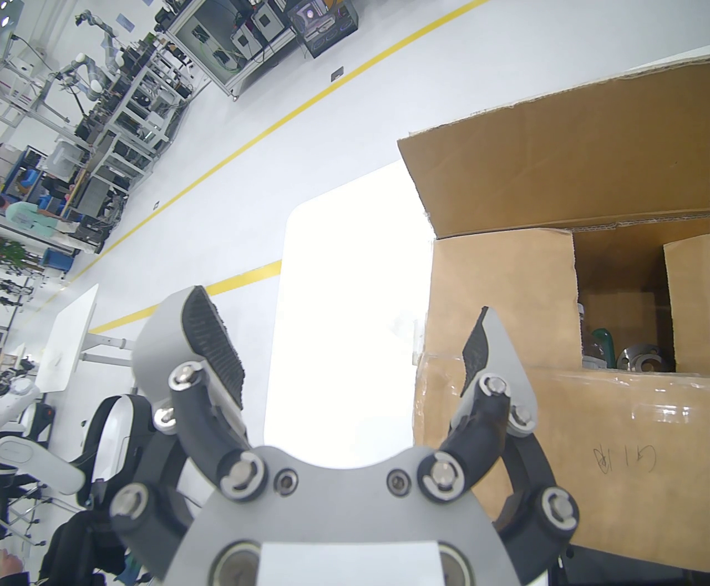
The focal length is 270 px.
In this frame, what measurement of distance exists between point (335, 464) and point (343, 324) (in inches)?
9.33

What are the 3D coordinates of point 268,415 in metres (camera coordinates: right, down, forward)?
(-0.158, 0.244, 0.536)

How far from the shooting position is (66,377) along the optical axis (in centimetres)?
126.4

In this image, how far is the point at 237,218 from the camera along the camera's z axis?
2.104 meters

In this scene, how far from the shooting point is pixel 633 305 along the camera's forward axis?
0.959 feet

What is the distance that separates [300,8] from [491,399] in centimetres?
311.4

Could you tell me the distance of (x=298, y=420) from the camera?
494 mm

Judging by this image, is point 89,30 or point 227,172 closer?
point 227,172

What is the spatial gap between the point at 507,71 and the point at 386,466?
180.1 centimetres

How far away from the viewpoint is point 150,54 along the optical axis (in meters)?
3.720

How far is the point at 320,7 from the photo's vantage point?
2.005 metres

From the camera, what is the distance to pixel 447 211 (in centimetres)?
23.6

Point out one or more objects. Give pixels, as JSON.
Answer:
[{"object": "metal flange", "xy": [642, 359]}]

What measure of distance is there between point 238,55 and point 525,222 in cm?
371.7

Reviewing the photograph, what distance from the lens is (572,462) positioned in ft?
0.543

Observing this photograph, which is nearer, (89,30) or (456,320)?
(456,320)

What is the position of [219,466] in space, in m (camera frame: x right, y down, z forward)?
(-0.031, 0.041, 0.063)

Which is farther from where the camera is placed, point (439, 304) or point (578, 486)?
point (439, 304)
